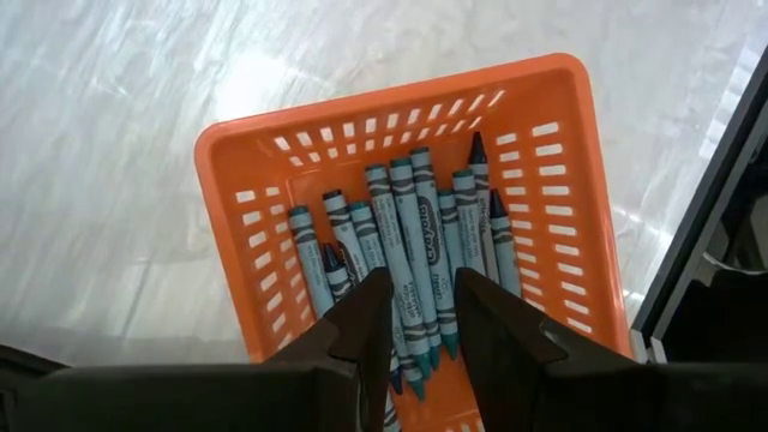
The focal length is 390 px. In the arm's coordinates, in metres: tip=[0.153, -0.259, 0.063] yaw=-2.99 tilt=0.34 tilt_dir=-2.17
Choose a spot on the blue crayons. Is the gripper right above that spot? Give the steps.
Blue crayons: pixel (414, 246)
Spot straight below the gripper: (389, 259)
Error right in the image ≈ 0.010 m
Error up in the image ≈ 0.005 m
Image right, in the arm's axes = (cos(yaw), sin(yaw)) = (cos(-2.99), sin(-2.99)) = (-0.989, -0.151)
Image up, in the arm's axes = (-sin(yaw), cos(yaw)) = (0.151, -0.989)
Move = error right × image right + error up × image up = 0.010 × (-0.989, -0.151) + 0.005 × (0.151, -0.989) = (-0.009, -0.006) m
Target = tip + move = (0.153, -0.259) + (-0.009, -0.006) = (0.144, -0.265) m
Length of the move = √((-0.009)² + (-0.006)²) = 0.011 m
Lined up (within 0.02 m)? 0.011 < 0.02, so yes
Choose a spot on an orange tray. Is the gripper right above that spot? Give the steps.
Orange tray: pixel (564, 192)
Spot straight below the gripper: (389, 259)
Error right in the image ≈ 0.049 m
Error up in the image ≈ 0.027 m
Image right, in the arm's axes = (cos(yaw), sin(yaw)) = (cos(-2.99), sin(-2.99)) = (-0.989, -0.151)
Image up, in the arm's axes = (-sin(yaw), cos(yaw)) = (0.151, -0.989)
Move = error right × image right + error up × image up = 0.049 × (-0.989, -0.151) + 0.027 × (0.151, -0.989) = (-0.044, -0.034) m
Target = tip + move = (0.153, -0.259) + (-0.044, -0.034) = (0.109, -0.293) m
Length of the move = √((-0.044)² + (-0.034)²) = 0.056 m
Lined up (within 0.02 m)? 0.056 ≥ 0.02, so no
